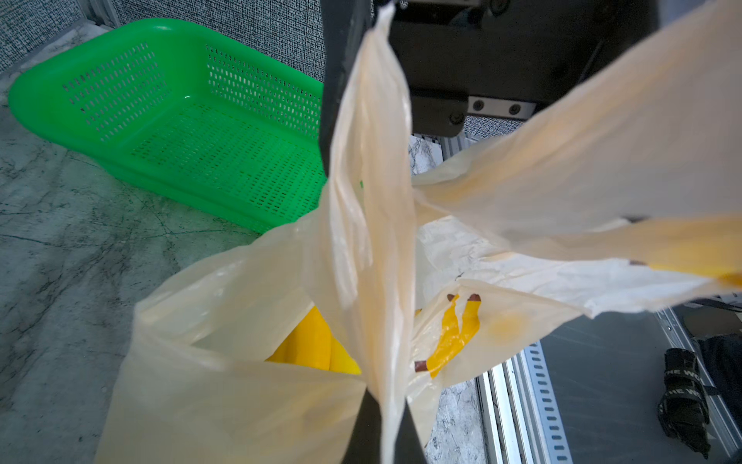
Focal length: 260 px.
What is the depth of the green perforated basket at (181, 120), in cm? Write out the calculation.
Actual size ≈ 24.5 cm
Edge pixels: (147, 190), (209, 29)
Apparent size = √((209 − 147)² + (190 − 29)²) = 173 px
Depth = focal length × actual size ÷ apparent size = 260 × 24.5 ÷ 173 = 36.8 cm
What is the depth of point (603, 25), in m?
0.09
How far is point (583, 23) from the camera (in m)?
0.09
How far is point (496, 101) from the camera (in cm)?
12.0
